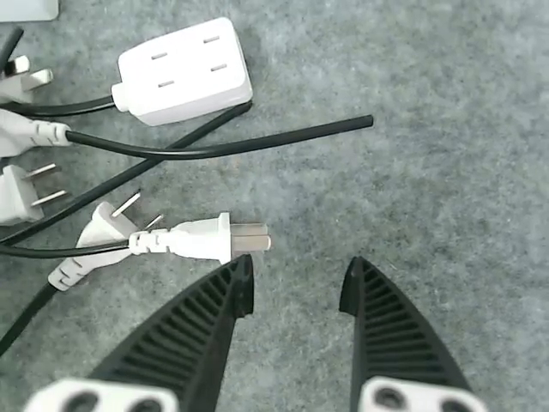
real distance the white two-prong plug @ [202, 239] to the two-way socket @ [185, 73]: 6.5 centimetres.
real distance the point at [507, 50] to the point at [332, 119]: 8.0 centimetres.
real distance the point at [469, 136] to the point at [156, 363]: 14.8 centimetres.
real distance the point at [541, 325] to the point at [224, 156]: 14.6 centimetres.
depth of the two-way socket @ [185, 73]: 15.3 centimetres.
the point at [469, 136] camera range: 16.4 centimetres.
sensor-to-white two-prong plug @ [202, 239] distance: 14.9 centimetres.
